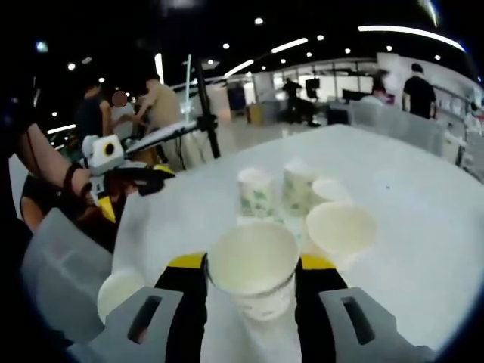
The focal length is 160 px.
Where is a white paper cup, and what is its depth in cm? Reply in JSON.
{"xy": [255, 183], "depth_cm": 24.1}
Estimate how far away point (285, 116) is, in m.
4.789
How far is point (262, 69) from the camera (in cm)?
457.6
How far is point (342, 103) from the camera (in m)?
3.591
